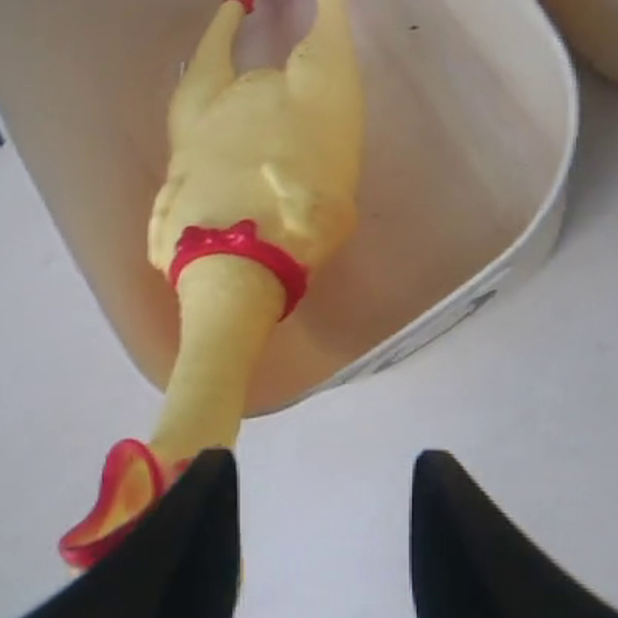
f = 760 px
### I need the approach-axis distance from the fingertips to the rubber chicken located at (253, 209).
16.9 cm

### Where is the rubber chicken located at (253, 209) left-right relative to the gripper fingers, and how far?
2.5 cm to the left

